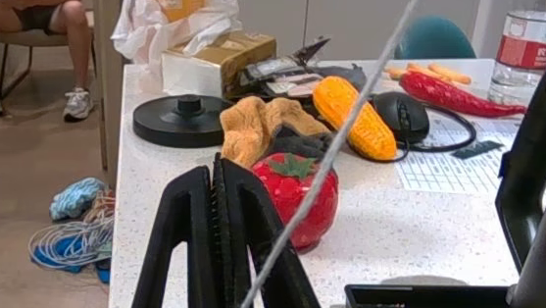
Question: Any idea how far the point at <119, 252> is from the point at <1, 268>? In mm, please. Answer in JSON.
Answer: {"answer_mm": 1573}

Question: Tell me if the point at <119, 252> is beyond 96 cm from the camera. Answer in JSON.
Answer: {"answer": false}

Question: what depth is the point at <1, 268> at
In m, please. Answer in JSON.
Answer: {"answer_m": 1.868}

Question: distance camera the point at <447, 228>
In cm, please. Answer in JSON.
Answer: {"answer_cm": 58.8}

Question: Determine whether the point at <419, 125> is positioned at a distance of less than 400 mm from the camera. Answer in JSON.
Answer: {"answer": false}

